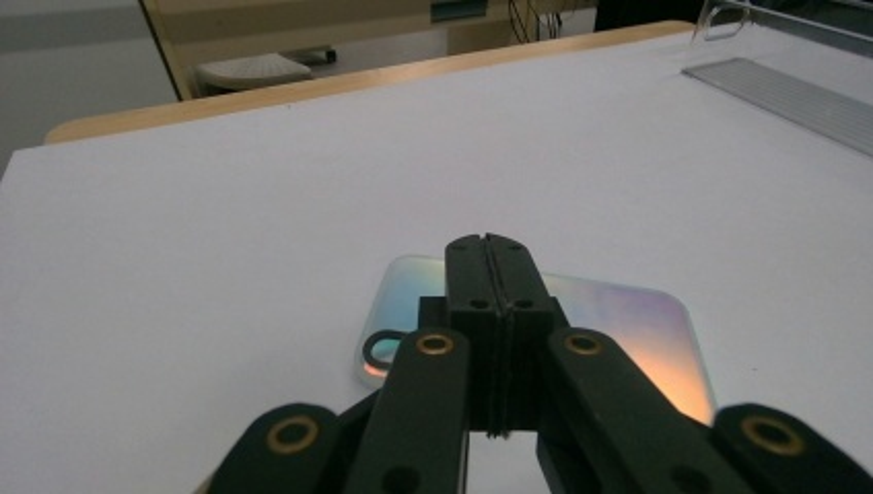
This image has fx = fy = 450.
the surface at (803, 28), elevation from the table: 6 cm.
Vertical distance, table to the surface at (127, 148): 0 cm.
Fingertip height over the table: 9 cm.
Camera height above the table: 17 cm.
